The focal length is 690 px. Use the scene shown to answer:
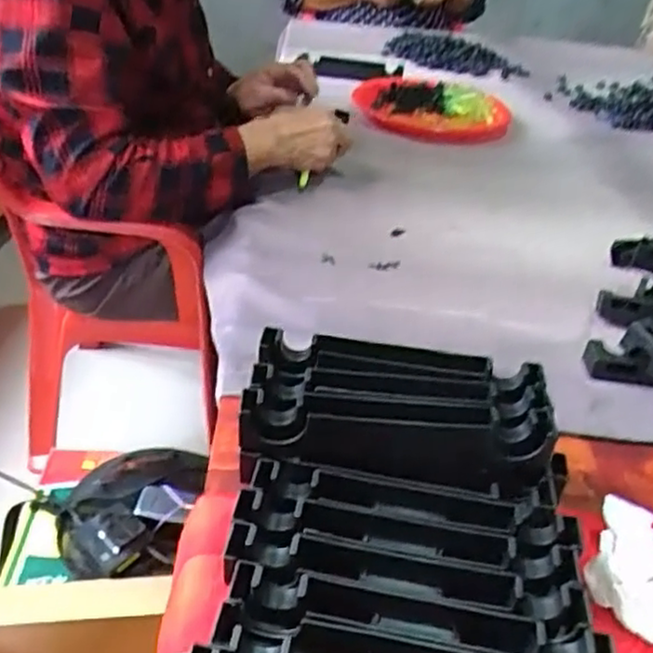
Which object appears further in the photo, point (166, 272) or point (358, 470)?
point (166, 272)

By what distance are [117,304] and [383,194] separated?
0.390m

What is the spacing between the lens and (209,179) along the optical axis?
84.1cm

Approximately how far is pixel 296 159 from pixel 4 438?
0.741 meters

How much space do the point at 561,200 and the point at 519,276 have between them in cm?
21.0

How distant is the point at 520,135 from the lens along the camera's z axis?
107.8 cm

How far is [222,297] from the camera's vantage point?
0.710 m

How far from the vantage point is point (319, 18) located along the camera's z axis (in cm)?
180.8

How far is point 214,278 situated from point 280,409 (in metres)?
0.332

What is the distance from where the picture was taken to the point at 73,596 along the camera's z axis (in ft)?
2.875

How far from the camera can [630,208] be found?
904mm

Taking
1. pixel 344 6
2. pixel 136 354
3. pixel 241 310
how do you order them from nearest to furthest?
pixel 241 310 < pixel 136 354 < pixel 344 6

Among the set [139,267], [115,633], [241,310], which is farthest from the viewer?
[139,267]

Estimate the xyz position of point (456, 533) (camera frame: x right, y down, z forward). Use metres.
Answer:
(0.075, 0.119, 0.400)

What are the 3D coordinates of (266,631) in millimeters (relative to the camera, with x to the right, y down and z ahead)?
(-31, 159, 361)

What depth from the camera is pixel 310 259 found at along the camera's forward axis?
2.384 feet

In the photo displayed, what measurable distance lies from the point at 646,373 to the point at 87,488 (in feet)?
2.508

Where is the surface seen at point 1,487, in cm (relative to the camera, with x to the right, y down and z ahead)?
(-51.9, 25.8, 110.8)

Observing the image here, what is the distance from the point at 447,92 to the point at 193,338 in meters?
0.611

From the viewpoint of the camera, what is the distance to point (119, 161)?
0.759m

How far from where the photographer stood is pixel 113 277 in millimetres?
926

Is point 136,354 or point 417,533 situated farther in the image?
point 136,354

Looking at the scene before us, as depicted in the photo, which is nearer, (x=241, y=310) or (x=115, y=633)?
(x=241, y=310)
